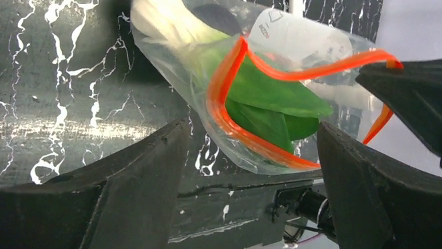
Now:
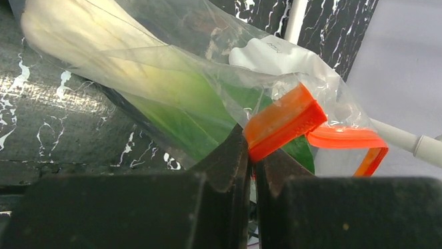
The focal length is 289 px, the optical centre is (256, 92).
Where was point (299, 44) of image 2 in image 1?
hidden
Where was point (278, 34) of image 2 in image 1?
hidden
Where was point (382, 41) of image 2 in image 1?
[401, 16]
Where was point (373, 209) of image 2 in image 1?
on the gripper
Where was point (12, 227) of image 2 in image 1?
on the gripper
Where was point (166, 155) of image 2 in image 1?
[197, 163]
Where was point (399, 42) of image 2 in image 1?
[419, 12]
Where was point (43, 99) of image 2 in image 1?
[81, 130]
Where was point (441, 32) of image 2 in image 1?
out of view
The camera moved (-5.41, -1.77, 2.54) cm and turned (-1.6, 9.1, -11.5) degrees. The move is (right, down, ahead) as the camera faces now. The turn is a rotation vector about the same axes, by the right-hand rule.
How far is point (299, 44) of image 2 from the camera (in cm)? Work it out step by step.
Match in image 1: hidden, so can't triangulate
Estimated depth ≈ 58.5 cm
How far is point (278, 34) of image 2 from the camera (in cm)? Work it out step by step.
Match in image 1: hidden, so can't triangulate
Estimated depth ≈ 52.0 cm
